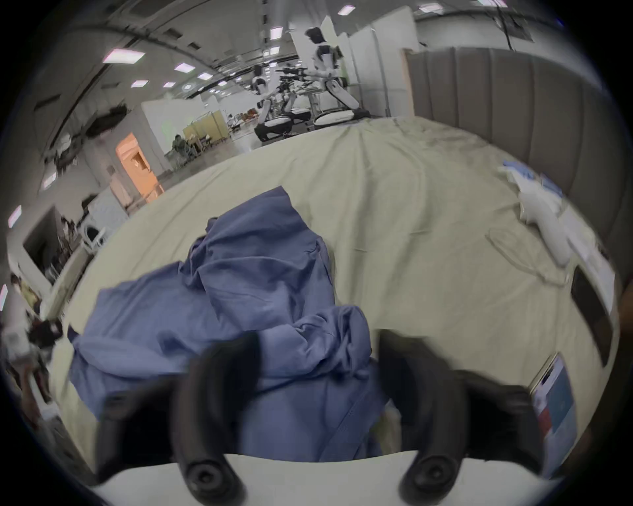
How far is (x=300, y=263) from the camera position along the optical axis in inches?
7.26

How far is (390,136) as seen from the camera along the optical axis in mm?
469

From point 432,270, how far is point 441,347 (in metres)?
0.08

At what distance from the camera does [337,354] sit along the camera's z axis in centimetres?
10.6

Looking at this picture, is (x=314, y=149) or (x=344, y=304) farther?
(x=314, y=149)

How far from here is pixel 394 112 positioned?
7.427 feet

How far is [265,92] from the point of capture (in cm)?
246.9

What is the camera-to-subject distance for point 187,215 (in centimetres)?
39.6

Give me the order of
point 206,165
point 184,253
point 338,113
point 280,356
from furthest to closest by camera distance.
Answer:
point 206,165
point 338,113
point 184,253
point 280,356

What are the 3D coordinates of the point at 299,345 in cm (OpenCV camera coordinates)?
(-1.1, 5.8, 10.9)

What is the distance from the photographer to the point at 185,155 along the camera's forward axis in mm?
4880

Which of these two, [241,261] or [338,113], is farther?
[338,113]

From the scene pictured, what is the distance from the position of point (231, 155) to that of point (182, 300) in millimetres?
4441

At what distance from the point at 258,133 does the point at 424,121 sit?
3.38 meters

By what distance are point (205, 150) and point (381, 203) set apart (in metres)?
8.17

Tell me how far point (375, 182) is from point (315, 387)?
299 mm

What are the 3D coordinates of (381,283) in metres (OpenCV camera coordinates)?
(0.061, 0.028, 0.168)

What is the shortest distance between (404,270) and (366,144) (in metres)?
0.42

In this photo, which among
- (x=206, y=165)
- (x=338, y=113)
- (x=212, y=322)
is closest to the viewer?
(x=212, y=322)

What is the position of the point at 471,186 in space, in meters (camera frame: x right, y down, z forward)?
(0.266, -0.114, 0.236)

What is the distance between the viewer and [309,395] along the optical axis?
0.10 m

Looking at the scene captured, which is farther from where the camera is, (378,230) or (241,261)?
(378,230)

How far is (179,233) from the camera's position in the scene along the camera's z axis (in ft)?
1.11
